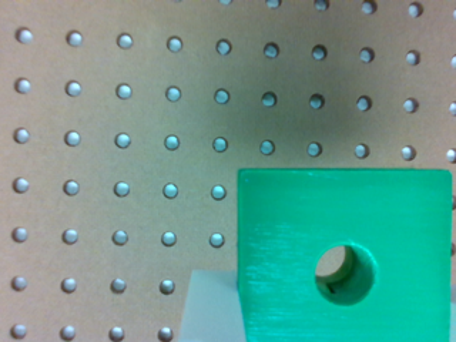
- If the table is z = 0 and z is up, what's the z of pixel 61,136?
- 0mm
